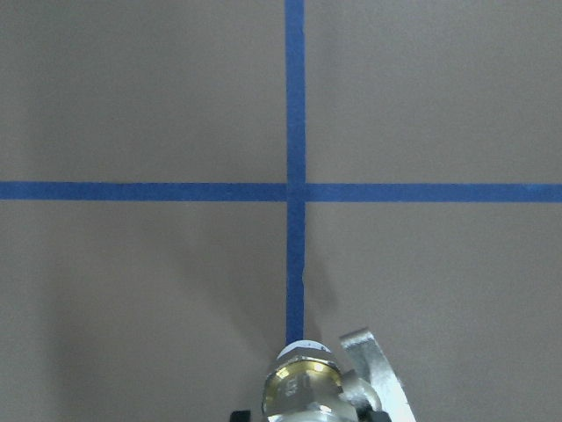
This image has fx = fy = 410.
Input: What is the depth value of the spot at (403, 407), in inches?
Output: 6.7 inches
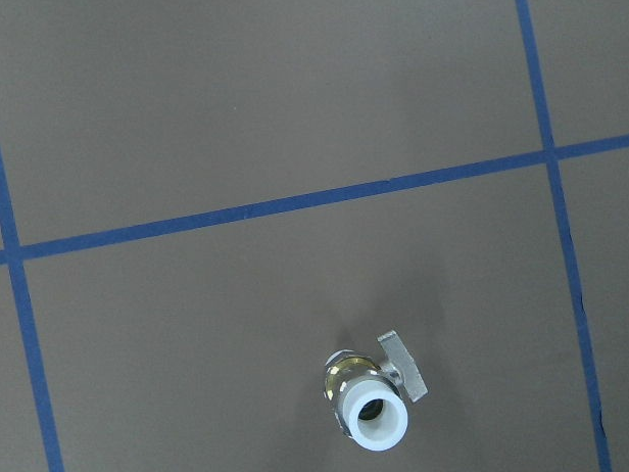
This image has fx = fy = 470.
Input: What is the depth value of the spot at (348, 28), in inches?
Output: 14.0 inches
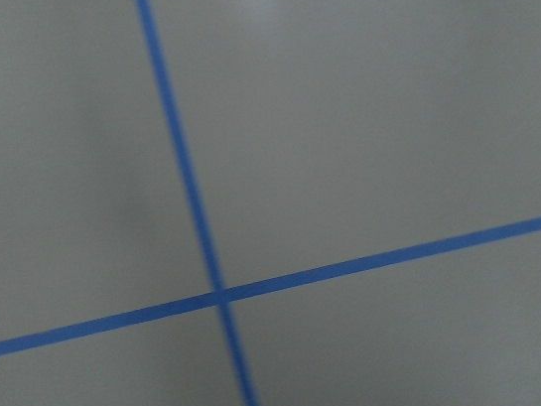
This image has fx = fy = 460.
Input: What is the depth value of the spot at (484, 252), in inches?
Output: 13.9 inches
